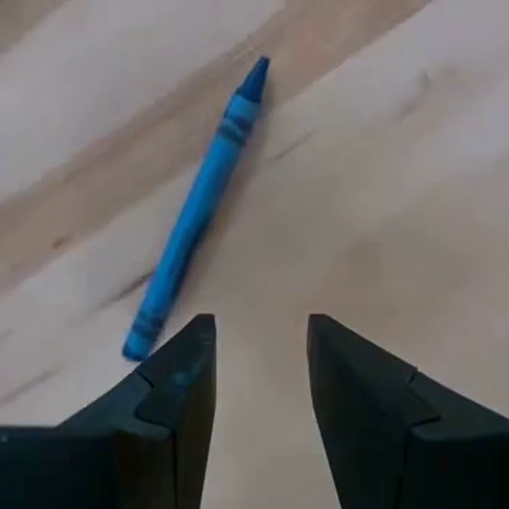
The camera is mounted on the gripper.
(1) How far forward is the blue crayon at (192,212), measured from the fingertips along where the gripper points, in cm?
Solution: approx. 2.8 cm
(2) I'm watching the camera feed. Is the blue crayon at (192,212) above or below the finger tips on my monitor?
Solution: above
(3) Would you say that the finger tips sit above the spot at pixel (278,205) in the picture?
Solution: no
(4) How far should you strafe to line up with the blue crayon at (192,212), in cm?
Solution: 1.9 cm left
